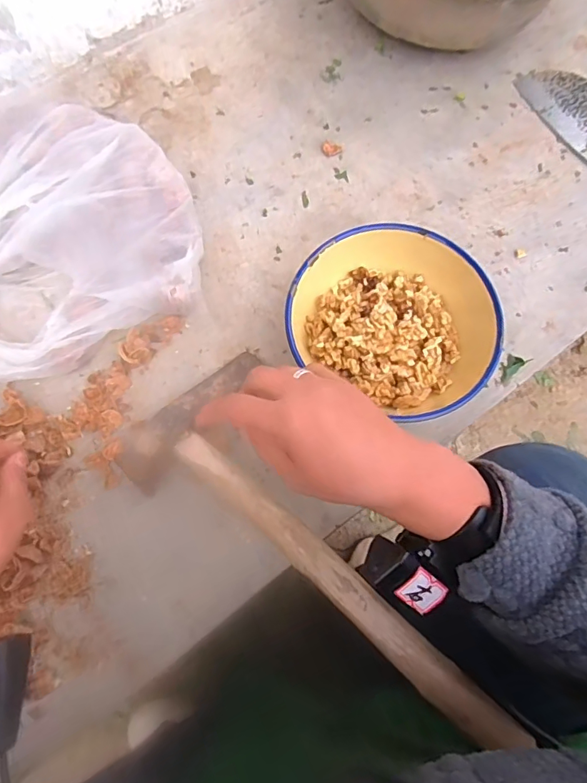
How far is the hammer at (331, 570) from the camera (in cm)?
39.9
